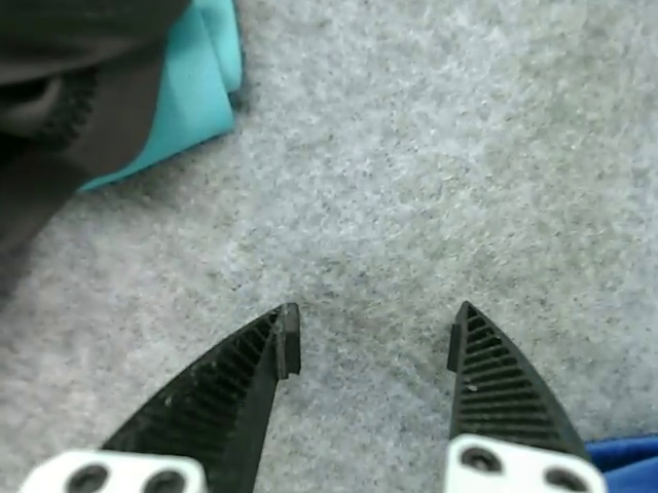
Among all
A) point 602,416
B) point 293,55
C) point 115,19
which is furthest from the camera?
point 602,416

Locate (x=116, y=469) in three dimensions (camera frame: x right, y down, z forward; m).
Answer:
(-0.029, 0.033, 0.068)

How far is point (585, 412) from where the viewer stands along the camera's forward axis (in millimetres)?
143

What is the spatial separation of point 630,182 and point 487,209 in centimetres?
4.1

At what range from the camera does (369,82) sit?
0.394ft

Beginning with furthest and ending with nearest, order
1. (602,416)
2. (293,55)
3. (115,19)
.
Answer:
(602,416) > (293,55) > (115,19)

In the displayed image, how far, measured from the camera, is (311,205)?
124 mm

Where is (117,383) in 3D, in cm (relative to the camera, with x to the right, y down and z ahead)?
(-5.5, 3.9, 12.9)

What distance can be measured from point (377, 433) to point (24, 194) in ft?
0.361

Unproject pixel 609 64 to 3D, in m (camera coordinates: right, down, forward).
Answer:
(0.076, -0.047, 0.123)

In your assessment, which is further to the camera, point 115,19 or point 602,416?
point 602,416

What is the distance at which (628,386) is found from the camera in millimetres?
143

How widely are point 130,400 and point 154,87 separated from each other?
8.5 cm

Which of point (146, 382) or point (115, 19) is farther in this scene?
point (146, 382)

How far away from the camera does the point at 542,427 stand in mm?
81

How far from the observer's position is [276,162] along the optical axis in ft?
0.398

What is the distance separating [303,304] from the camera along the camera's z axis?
12.9 centimetres

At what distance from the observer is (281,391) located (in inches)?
5.24

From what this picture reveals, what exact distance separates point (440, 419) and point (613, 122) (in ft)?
0.315

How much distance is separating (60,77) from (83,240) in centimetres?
5.2

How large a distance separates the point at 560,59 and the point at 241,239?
0.096 meters

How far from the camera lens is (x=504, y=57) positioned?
4.78 inches
